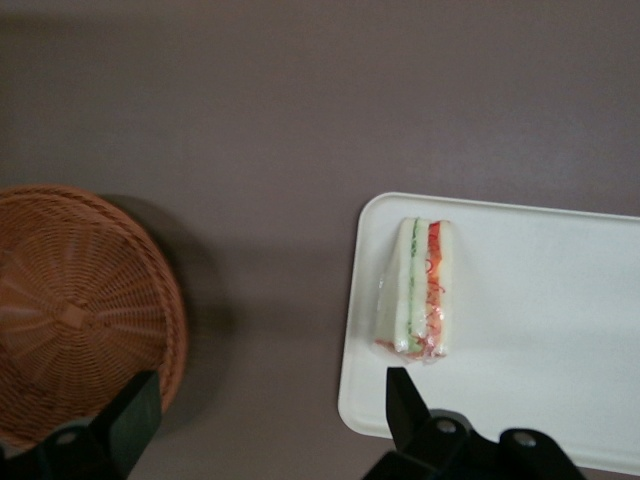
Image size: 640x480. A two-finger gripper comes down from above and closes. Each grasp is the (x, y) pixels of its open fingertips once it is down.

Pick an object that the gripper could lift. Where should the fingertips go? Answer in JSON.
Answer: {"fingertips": [[376, 291], [470, 320]]}

